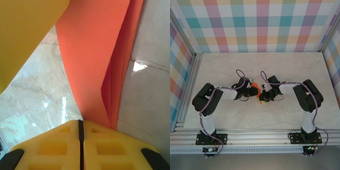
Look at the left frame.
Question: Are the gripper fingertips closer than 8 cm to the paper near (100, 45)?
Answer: Yes

